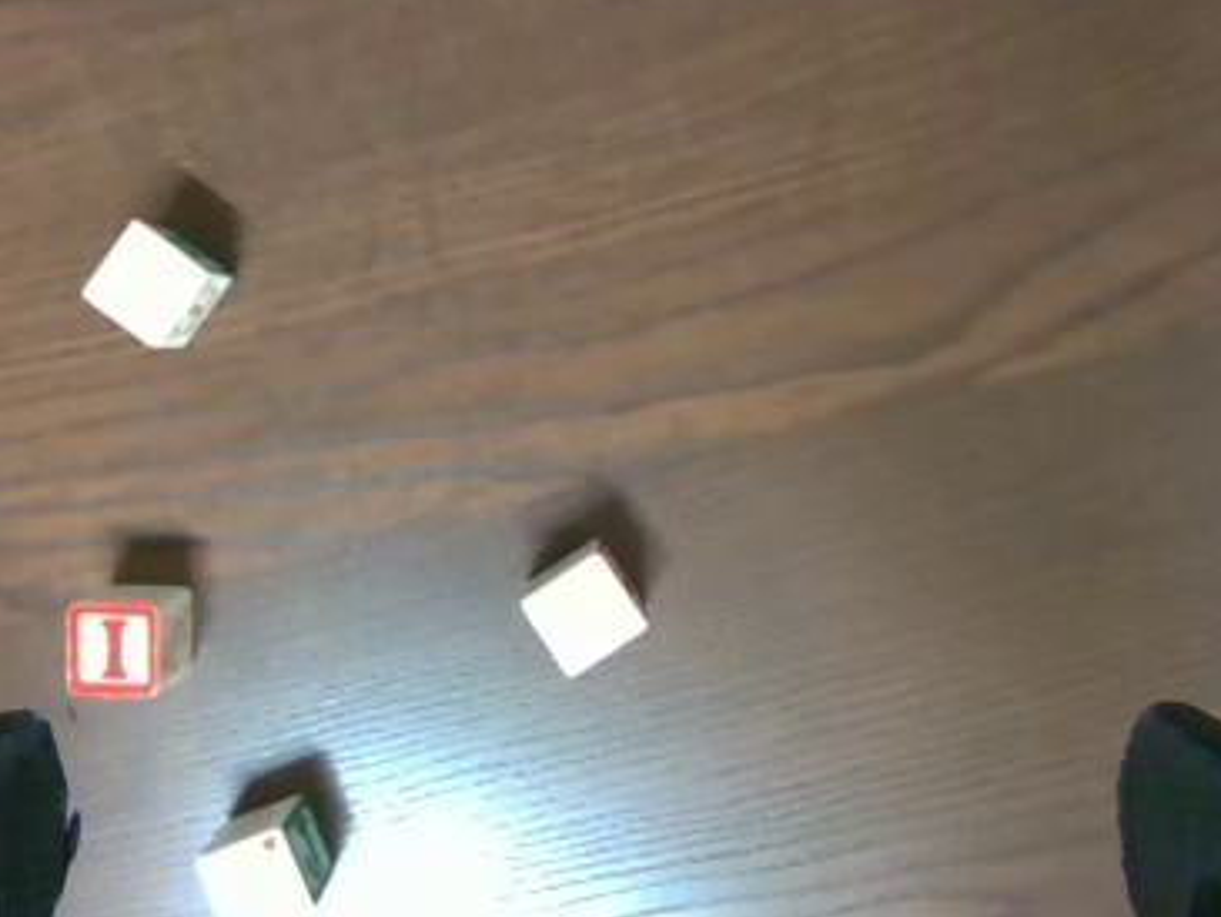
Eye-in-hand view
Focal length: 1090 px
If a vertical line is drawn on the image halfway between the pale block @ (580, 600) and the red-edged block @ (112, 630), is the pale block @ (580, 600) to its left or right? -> right
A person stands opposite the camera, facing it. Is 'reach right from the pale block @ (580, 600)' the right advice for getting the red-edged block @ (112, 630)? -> yes
